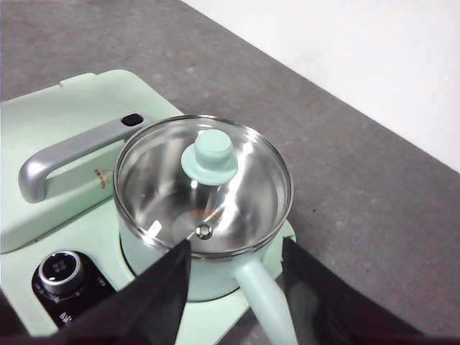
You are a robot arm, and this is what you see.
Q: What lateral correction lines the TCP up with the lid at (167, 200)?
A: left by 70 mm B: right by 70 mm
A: A
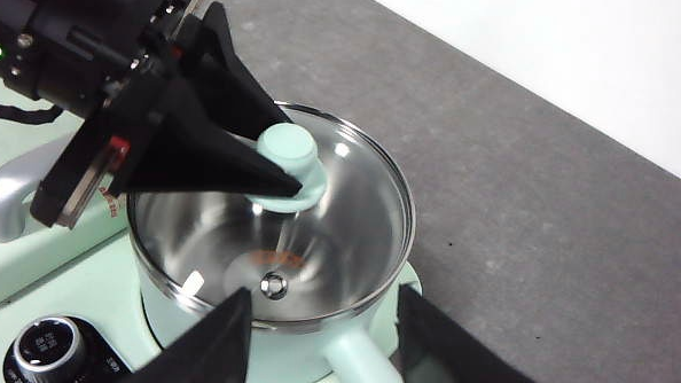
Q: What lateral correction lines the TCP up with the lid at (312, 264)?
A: left by 8 mm
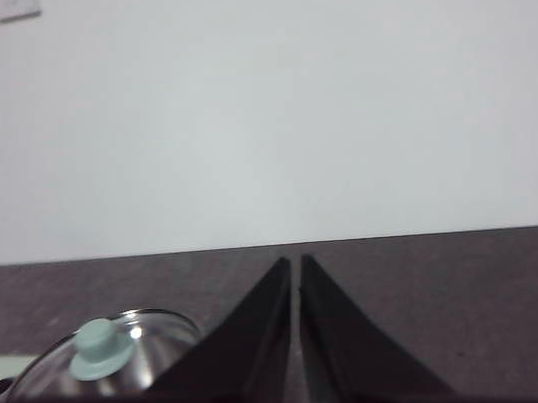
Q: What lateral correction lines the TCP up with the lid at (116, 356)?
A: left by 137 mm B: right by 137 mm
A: A
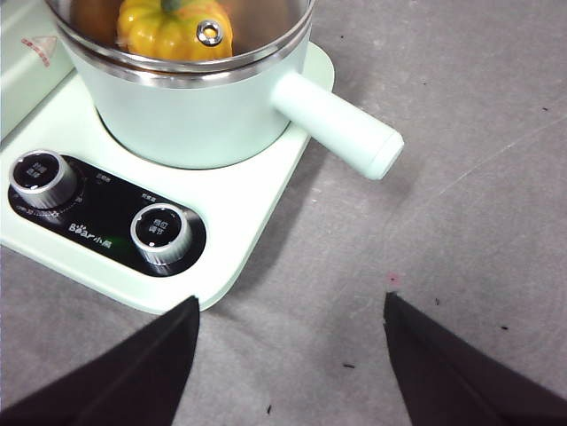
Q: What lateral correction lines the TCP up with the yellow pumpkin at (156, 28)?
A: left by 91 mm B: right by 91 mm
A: A
